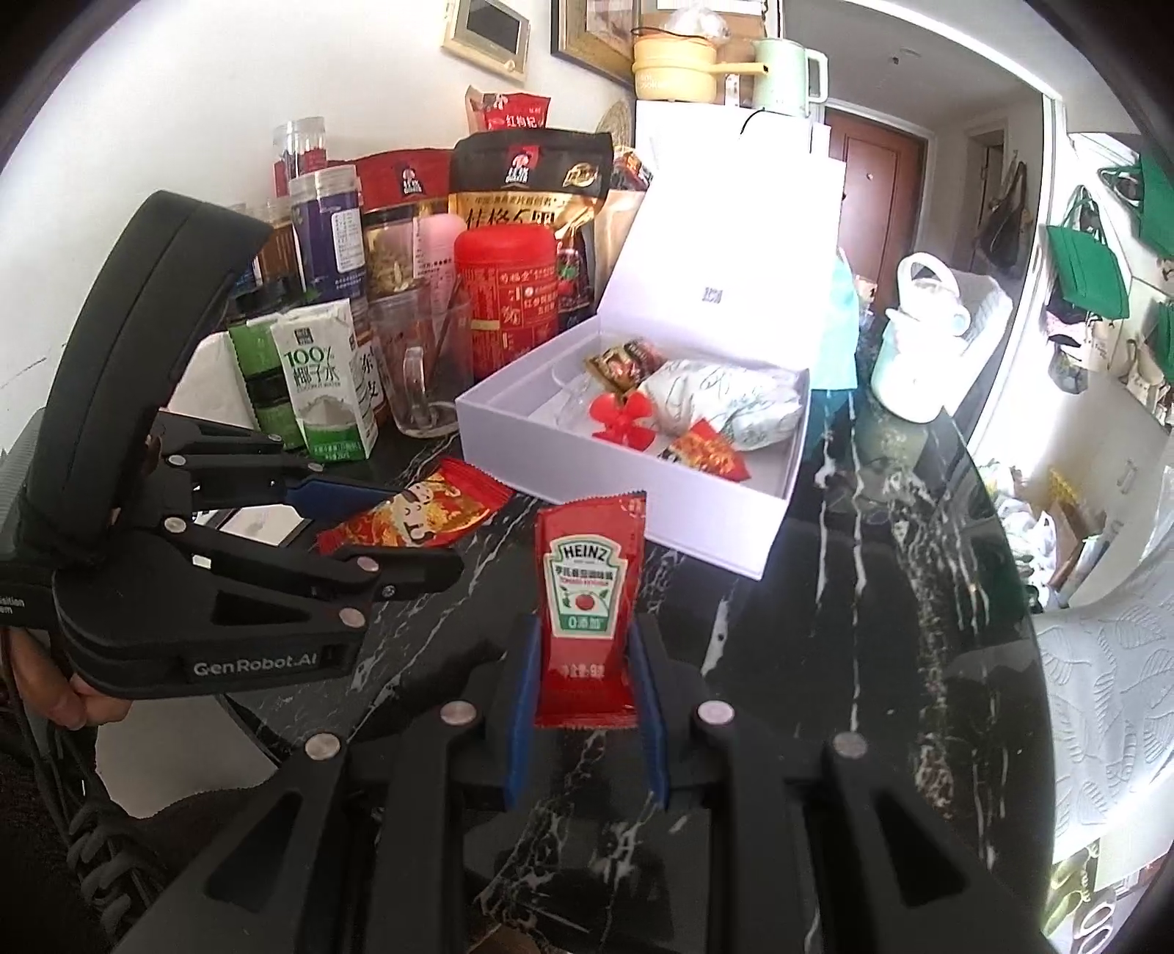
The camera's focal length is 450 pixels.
**Tell me how far into the scene the candy located at x=434, y=511 sits, measured from the camera. Answer in millimeters. Leave out the unit.**
174

**the red Heinz ketchup packet located at x=588, y=544 how wide
Answer in millimeters. Leave out the unit.**
26

**I'd like the distance from the camera to the red Heinz ketchup packet located at x=588, y=544. Answer in millimeters. Leave out the unit.**
138

**Not the pixel distance, the real one: how far is the candy located at x=434, y=511 from the red Heinz ketchup packet located at x=588, y=544 in millimeters? Leave out the unit.**
71

